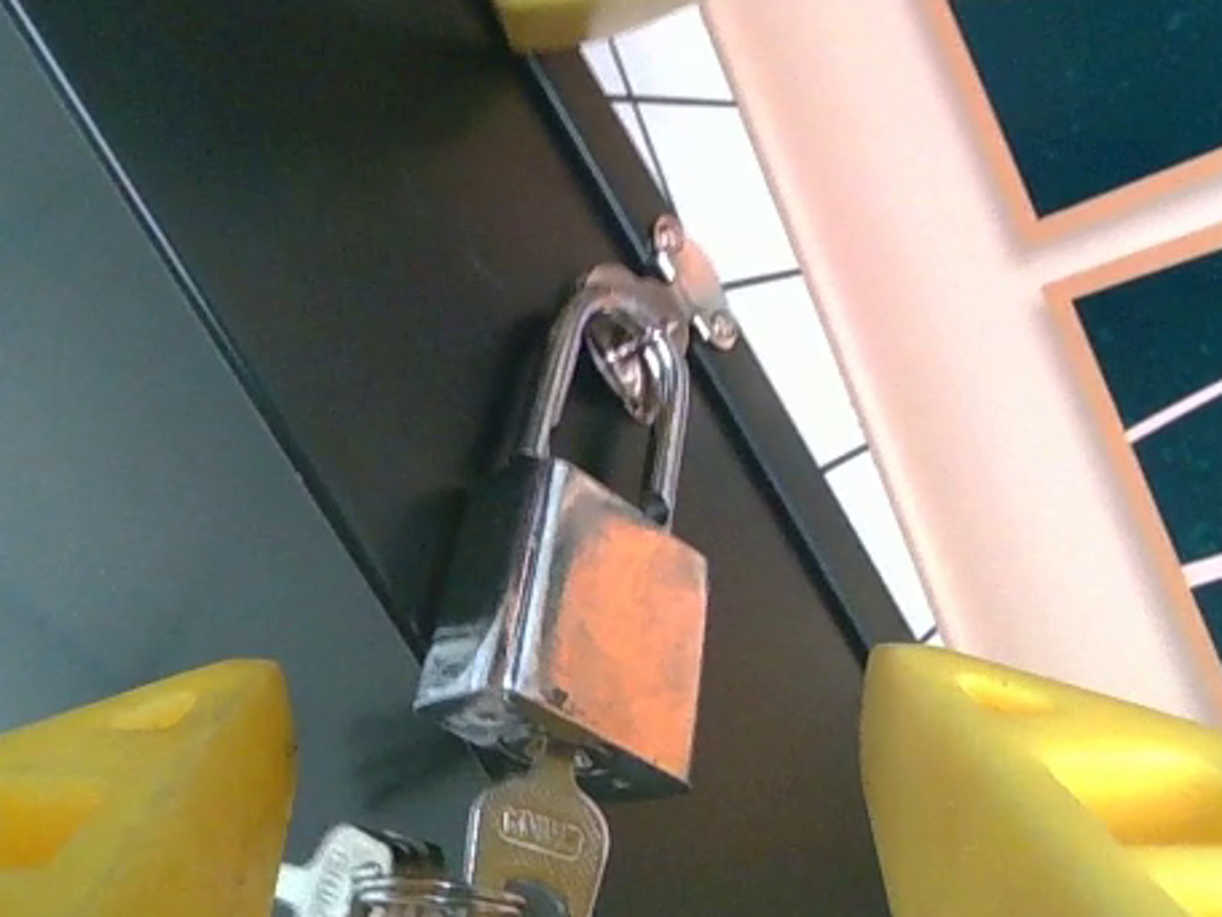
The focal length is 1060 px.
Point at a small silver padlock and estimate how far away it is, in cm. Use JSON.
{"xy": [569, 634], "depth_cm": 10.7}
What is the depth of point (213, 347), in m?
0.108
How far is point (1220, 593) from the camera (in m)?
0.503
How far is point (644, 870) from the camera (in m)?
0.127
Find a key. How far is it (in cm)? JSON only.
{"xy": [534, 827], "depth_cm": 10.5}
